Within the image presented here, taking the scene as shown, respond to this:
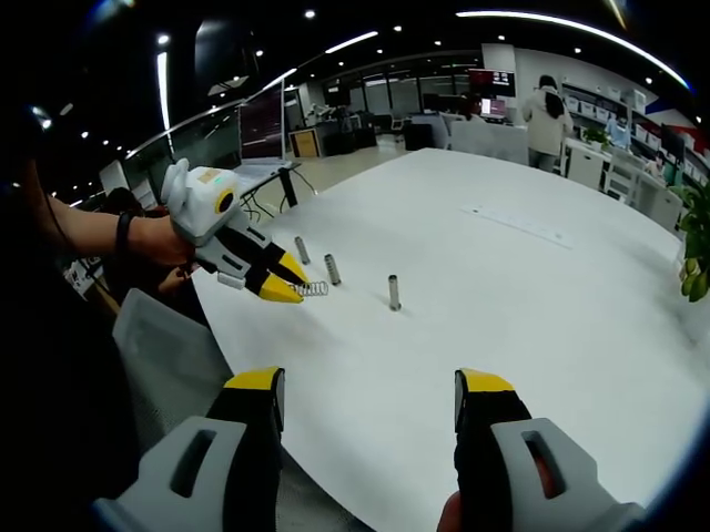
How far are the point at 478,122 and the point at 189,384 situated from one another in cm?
149.7

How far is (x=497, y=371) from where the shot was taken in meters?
0.23

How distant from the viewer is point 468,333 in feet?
0.92

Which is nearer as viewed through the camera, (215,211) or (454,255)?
(215,211)

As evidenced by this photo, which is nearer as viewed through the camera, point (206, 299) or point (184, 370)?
point (184, 370)

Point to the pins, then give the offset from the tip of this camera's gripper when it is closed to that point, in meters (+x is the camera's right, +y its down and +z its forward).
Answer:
(393,290), offset (0.035, -0.035, 0.185)

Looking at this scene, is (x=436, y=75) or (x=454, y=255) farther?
(x=436, y=75)

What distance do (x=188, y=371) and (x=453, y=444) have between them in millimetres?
352

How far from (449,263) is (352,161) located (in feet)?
13.54

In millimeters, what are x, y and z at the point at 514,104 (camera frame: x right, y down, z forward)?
(1976, -2192, 2026)

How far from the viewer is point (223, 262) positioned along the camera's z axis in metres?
0.21

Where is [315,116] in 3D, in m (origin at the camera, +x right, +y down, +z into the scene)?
(-1.156, -3.668, 4.640)

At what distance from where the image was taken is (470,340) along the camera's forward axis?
0.885ft

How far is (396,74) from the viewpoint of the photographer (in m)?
4.11

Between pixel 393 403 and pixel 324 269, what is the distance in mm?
272

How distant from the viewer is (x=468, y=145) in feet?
3.46

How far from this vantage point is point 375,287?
375 millimetres

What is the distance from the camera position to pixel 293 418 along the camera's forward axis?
22.6 cm
